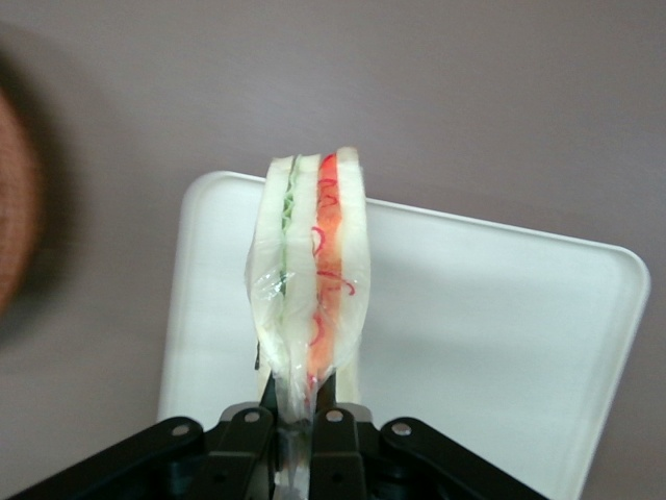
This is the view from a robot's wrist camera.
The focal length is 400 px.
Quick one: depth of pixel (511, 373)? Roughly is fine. 0.35 metres.
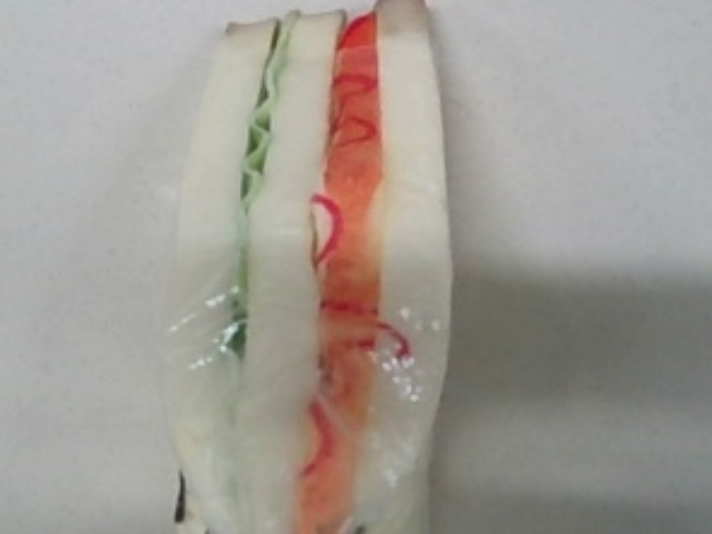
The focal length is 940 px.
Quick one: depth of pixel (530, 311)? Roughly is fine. 0.22 metres.
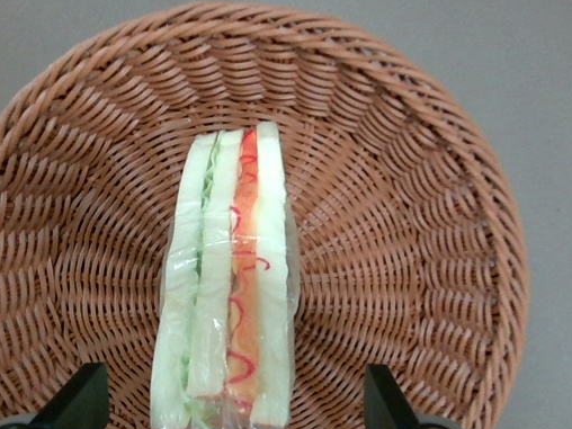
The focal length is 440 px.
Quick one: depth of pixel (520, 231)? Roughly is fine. 0.22 metres.
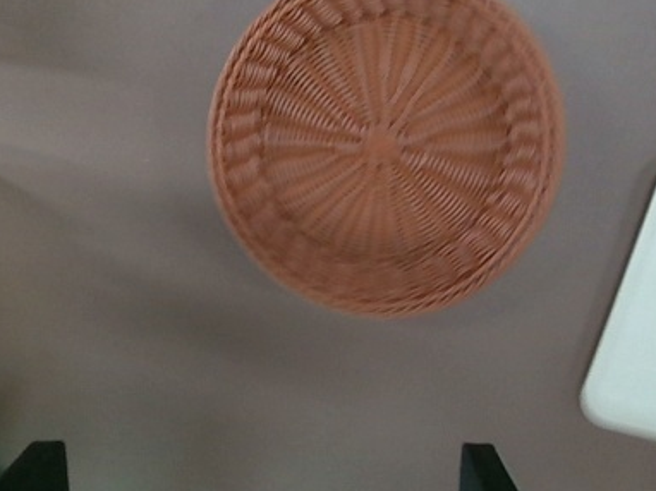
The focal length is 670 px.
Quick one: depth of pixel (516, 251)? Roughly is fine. 0.56 metres.
